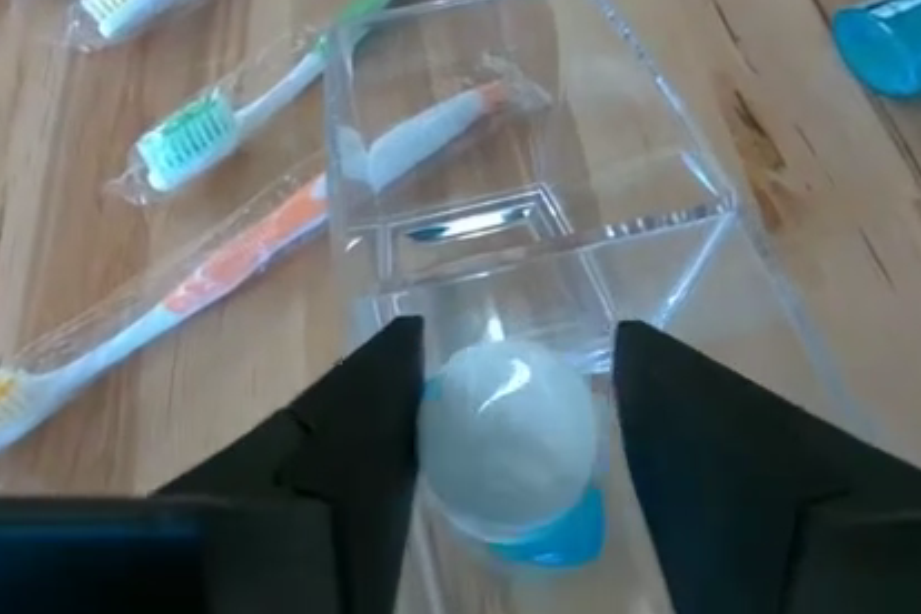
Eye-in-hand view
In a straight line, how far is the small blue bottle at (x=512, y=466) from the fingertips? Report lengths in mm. 27mm.
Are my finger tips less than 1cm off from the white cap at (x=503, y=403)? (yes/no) No.
